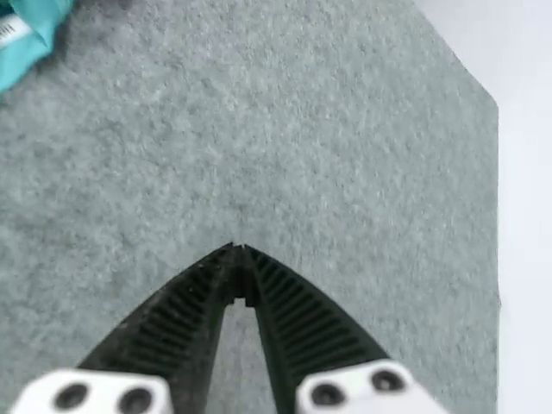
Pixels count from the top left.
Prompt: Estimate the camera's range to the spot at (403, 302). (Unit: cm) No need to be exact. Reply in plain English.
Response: From the lens, the spot at (403, 302) is about 33 cm away.

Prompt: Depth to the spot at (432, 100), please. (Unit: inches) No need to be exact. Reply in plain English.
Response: The spot at (432, 100) is at a depth of 17 in.

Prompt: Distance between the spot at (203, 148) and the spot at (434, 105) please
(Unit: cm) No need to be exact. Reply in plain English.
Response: The vector from the spot at (203, 148) to the spot at (434, 105) has a length of 30 cm.

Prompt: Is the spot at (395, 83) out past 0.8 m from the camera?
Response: no

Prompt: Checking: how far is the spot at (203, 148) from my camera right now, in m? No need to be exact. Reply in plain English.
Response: The distance between the lens and the spot at (203, 148) is 0.25 m.

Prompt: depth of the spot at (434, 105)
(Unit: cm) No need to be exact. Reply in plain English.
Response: In camera coordinates, the spot at (434, 105) has a depth of 43 cm.

